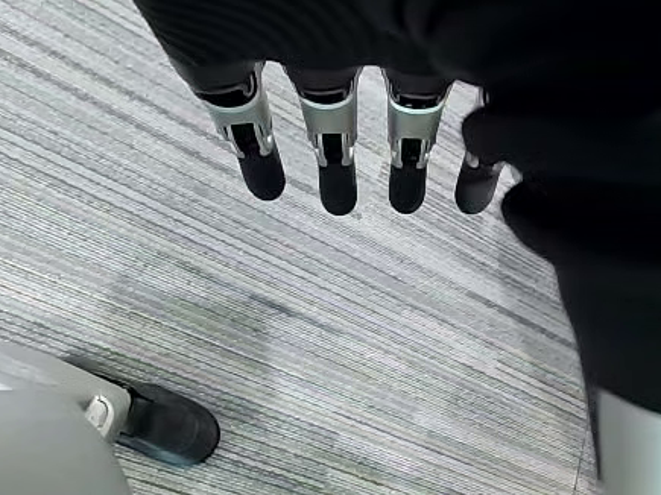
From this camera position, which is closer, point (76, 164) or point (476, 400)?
point (76, 164)

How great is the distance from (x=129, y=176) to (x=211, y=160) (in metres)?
0.096

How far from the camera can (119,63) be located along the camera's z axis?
0.608 meters

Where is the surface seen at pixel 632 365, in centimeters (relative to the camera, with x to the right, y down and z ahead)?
(3.9, 1.5, 5.7)

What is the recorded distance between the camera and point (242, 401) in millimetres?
546

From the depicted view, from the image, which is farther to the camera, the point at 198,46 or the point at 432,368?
the point at 432,368

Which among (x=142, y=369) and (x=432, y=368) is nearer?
(x=142, y=369)

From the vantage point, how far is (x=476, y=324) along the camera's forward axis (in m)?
0.681

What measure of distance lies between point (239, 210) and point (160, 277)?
0.125 m

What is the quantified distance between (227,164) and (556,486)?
0.651m

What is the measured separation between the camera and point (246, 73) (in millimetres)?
132

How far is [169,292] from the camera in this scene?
0.553 metres

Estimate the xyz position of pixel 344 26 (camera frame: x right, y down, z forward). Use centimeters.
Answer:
(0.3, -3.6, 8.3)

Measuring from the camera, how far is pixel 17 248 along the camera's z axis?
521 millimetres

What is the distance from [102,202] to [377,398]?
15.72 inches

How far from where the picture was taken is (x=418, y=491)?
58.5 cm

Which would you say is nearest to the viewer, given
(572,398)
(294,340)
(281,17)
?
(281,17)

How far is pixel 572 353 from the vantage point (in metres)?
0.730

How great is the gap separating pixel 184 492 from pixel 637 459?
54.1 centimetres

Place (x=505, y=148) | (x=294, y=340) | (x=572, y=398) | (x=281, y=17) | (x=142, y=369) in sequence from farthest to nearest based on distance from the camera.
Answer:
(x=572, y=398) > (x=294, y=340) > (x=142, y=369) > (x=281, y=17) > (x=505, y=148)

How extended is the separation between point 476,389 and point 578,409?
196 mm

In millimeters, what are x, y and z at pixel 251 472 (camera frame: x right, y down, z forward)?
(-91, 259, 529)

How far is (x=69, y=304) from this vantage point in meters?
0.519
